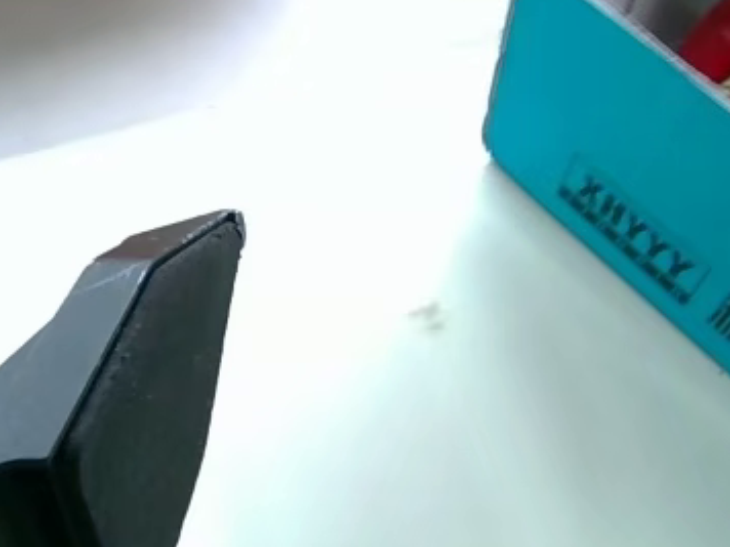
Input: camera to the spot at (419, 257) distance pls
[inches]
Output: 10.1 inches
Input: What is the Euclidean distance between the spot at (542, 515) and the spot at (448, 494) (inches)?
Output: 1.0 inches
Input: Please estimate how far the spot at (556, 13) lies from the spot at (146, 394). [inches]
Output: 6.7 inches
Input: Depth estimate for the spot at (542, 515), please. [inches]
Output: 8.4 inches
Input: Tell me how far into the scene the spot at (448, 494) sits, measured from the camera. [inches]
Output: 8.5 inches
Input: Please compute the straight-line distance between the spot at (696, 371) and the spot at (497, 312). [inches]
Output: 2.4 inches
